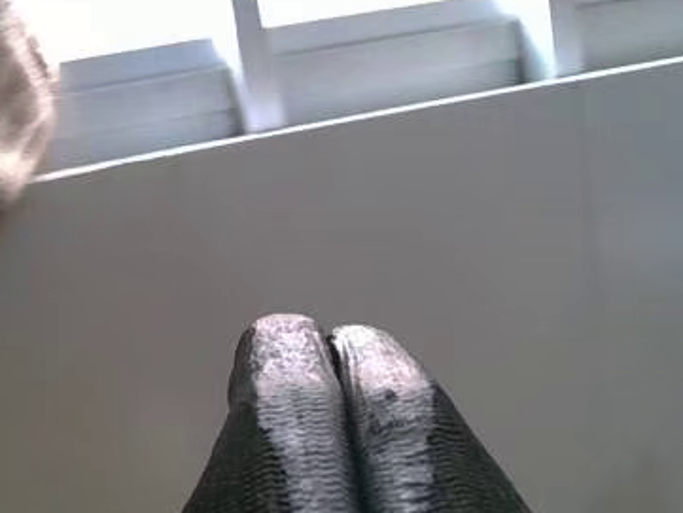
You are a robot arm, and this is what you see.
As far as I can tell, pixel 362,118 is 32.4 cm from the camera.
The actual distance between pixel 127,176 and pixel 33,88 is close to 5.3 cm.
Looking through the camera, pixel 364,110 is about 40.0 cm away.
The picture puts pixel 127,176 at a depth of 29.3 cm.
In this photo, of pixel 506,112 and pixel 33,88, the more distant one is pixel 506,112.
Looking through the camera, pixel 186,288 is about 30.6 cm away.
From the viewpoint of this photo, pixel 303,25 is 38.7 cm away.
